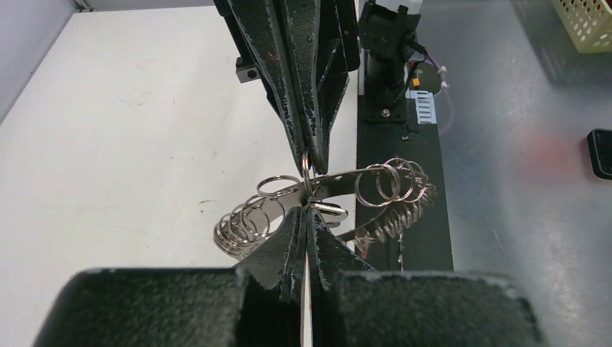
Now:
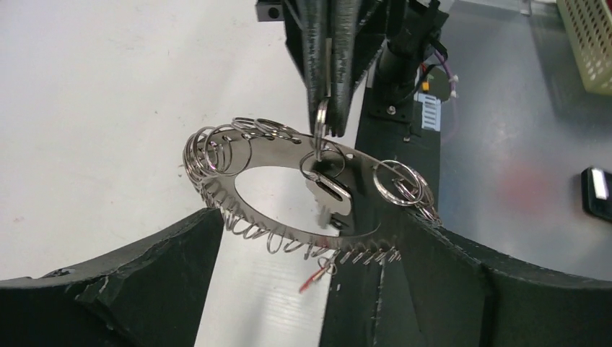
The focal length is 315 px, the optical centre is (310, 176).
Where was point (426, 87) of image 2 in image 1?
[416, 83]
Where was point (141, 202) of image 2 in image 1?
[173, 241]
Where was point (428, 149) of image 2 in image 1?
[427, 143]
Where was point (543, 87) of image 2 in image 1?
[533, 59]
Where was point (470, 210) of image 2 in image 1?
[479, 194]
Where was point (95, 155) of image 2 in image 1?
[126, 207]
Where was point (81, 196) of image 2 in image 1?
[121, 245]
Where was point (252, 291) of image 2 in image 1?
hidden
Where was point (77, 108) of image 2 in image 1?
[104, 167]
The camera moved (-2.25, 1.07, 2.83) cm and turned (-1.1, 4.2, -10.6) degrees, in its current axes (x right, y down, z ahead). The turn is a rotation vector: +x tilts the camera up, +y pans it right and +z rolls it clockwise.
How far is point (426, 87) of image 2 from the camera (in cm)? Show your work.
In image 1: (416, 83)
Lens distortion: small
With the camera's turn undone = (416, 83) rotated by (1.1, -4.2, 10.6) degrees = (407, 97)
Disparity in x = 407 - 426 = -19 px
Pixels from centre = 407 - 310 = 97 px
Depth = (focal length * move right - pixels from centre * move ahead) / disparity = (315 * (-2.25) - 97 * 2.83) / (-19) = (-708.75 - 274.51) / (-19) = -983.26 / (-19) = 51.8 cm
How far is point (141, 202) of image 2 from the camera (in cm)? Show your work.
In image 1: (173, 241)
Lens distortion: small
With the camera's turn undone = (173, 241) rotated by (1.1, -4.2, 10.6) degrees = (136, 208)
Disparity in y = 208 - 202 = 6 px, too small to triangulate
Depth: about 39.5 cm
